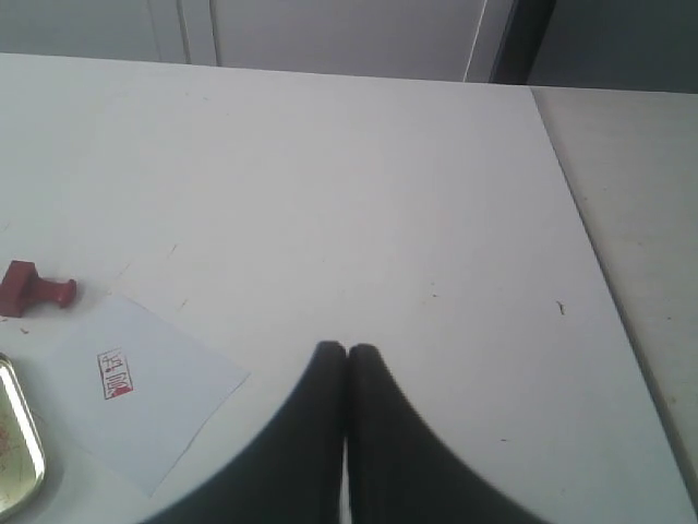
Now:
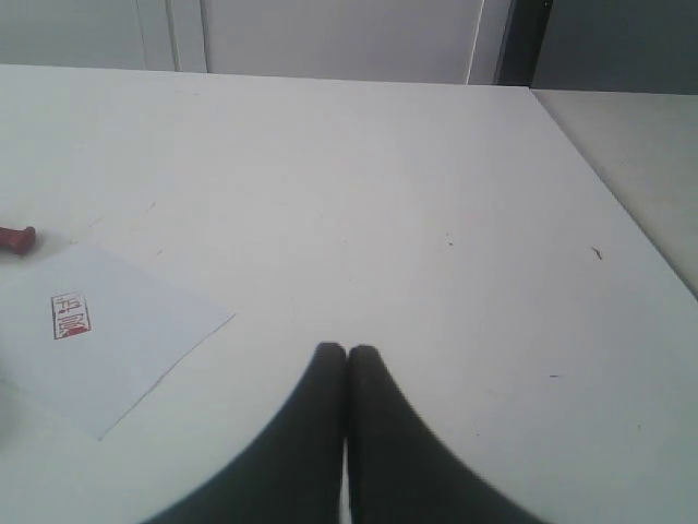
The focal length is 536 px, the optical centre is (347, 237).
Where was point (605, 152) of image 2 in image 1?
[590, 177]
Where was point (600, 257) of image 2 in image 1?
[563, 312]
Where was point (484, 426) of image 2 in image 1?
hidden
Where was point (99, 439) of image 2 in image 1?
[151, 496]
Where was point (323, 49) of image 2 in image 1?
[327, 27]
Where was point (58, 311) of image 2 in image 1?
[105, 370]
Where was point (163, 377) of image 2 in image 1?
[195, 438]
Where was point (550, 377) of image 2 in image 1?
[502, 441]
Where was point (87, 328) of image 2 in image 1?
[130, 387]
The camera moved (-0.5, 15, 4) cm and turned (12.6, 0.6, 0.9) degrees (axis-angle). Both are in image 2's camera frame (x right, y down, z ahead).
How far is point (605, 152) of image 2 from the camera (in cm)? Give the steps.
Match in image 1: (590, 177)
Lens distortion: small
Without the rotation = (590, 177) rotated by (-12.6, -0.6, -0.9) degrees = (583, 292)
Disparity in y = 292 − 152 = 140 px
Pixels from centre = 292 − 237 = 55 px
Depth = (focal length × move down − pixels from centre × move ahead) / disparity = (536 × 15 − 55 × 4) / 140 = (8040 − 220) / 140 = 7820 / 140 = 55.9 cm
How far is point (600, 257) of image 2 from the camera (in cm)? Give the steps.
Match in image 1: (563, 312)
Lens distortion: small
Without the rotation = (563, 312) rotated by (-12.6, -0.6, -0.9) degrees = (571, 434)
Disparity in y = 434 − 257 = 177 px
Pixels from centre = 434 − 237 = 197 px
Depth = (focal length × move down − pixels from centre × move ahead) / disparity = (536 × 15 − 197 × 4) / 177 = (8040 − 788) / 177 = 7252 / 177 = 41.0 cm
